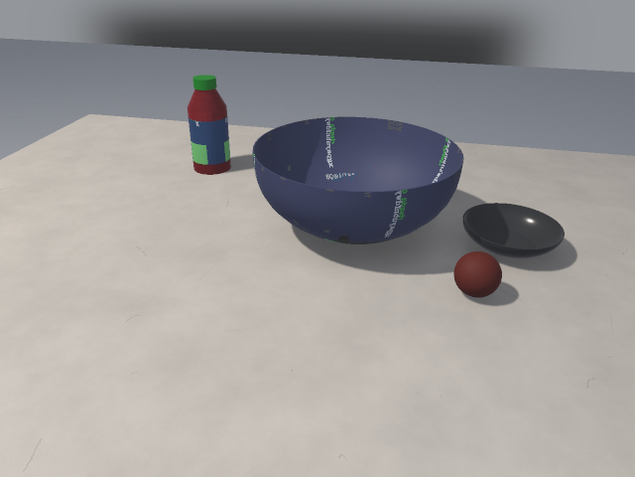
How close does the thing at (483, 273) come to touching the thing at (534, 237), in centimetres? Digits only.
3.3
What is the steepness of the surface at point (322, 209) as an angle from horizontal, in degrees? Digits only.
82
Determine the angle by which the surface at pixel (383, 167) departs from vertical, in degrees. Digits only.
40
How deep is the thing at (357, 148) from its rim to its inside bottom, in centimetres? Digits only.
9.1
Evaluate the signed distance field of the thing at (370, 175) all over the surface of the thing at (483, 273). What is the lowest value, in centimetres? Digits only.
5.0
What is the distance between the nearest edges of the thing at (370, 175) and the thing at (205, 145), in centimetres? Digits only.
11.8
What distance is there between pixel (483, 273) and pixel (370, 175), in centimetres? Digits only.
24.3
